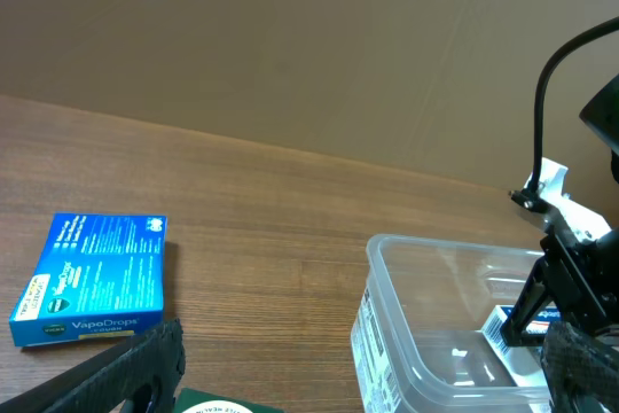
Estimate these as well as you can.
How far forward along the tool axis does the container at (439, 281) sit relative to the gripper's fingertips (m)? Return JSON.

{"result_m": 0.184}

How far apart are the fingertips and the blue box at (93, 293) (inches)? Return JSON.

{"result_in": 9.4}

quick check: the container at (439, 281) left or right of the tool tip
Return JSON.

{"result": "right"}

